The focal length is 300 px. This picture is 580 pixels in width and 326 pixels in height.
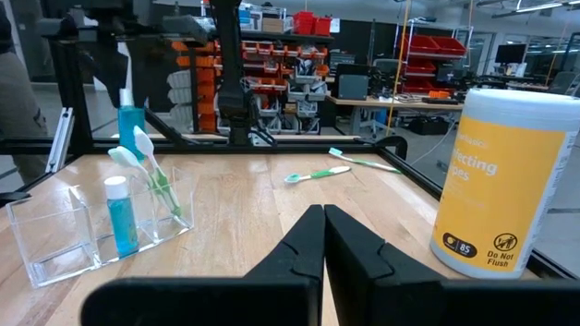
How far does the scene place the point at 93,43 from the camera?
33.3 cm

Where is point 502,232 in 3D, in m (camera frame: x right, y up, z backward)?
(0.233, -0.076, -0.319)

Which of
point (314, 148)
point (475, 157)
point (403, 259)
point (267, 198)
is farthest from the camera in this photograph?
point (314, 148)

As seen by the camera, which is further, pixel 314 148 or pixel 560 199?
pixel 560 199

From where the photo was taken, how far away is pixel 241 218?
455mm

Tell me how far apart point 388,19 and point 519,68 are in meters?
2.328

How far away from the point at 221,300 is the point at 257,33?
2423 mm

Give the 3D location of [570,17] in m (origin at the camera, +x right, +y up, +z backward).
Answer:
(4.589, 2.388, -4.814)

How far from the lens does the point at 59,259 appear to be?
34.7 cm

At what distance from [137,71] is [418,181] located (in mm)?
547

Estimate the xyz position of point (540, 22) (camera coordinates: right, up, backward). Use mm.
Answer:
(4214, 2358, -4927)

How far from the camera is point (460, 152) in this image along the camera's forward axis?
339 millimetres

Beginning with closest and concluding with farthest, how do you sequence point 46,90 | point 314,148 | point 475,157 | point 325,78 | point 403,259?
point 403,259 < point 475,157 < point 314,148 < point 325,78 < point 46,90

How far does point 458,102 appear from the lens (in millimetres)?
2604

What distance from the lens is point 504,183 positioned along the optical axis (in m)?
0.302

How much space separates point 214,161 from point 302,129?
1.849m

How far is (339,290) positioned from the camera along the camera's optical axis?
0.079 m

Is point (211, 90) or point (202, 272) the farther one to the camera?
point (211, 90)

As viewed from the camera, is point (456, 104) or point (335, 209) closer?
point (335, 209)

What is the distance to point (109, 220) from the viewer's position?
0.429 metres

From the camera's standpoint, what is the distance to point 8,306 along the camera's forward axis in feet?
0.929

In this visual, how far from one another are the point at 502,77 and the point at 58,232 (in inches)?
239.67

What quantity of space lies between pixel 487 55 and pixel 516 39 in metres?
0.531
